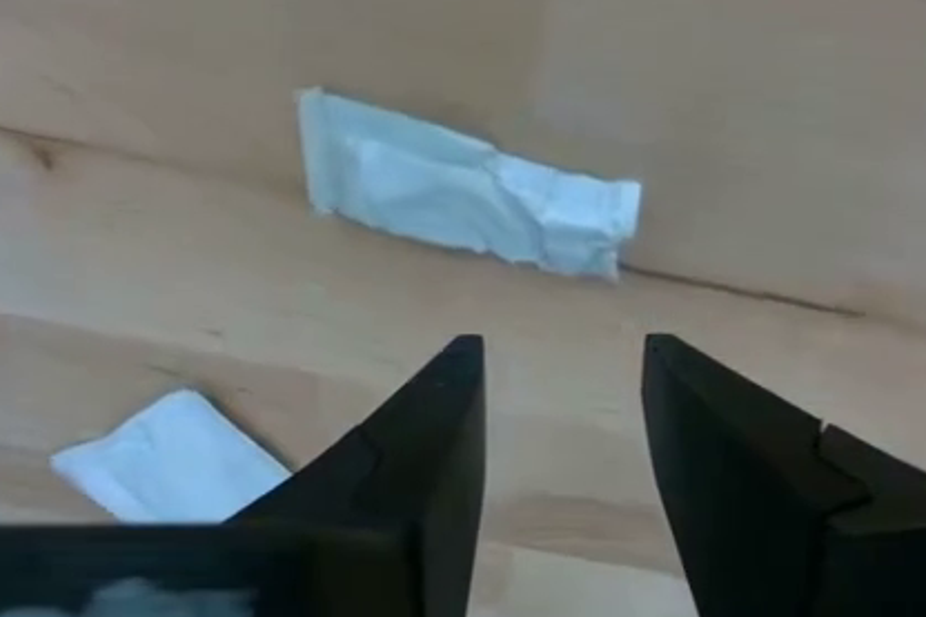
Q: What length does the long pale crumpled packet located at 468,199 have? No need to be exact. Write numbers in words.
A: Six centimetres
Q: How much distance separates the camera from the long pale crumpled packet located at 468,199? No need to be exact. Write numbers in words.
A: Twelve centimetres
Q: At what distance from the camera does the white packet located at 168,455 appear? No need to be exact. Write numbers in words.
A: Seventeen centimetres
